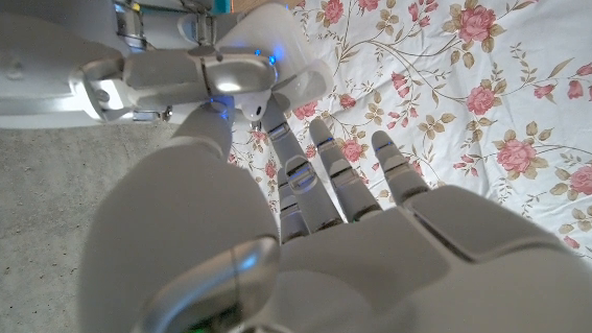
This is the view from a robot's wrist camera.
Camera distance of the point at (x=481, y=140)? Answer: 45.8cm.
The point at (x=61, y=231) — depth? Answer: 63.1cm.
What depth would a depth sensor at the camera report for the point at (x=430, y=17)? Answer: 45.4cm.
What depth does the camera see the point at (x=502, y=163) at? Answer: 45.1cm.
